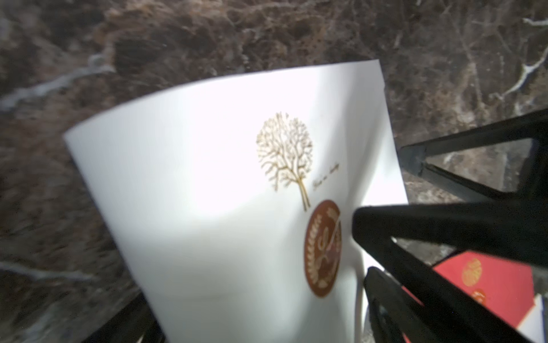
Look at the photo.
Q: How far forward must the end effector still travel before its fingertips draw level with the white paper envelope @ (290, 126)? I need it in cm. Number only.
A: 1.0
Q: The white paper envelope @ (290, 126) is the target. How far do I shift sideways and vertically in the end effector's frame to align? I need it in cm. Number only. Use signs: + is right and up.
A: [0.8, 6.7]
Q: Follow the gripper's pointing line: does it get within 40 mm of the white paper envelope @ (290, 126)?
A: No.
